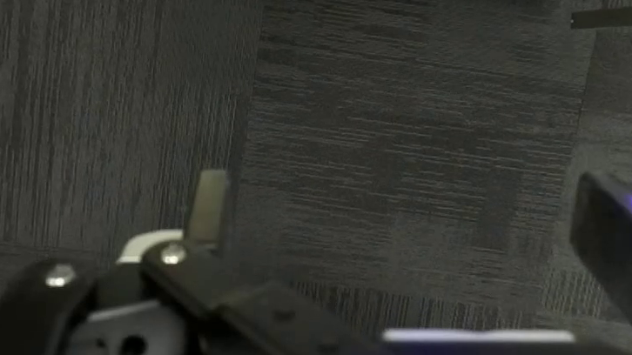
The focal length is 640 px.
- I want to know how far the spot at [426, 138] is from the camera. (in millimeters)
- approx. 1194 millimeters
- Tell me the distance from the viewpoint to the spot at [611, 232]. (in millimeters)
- approx. 148 millimeters
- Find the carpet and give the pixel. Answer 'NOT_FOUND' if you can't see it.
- [89, 50]
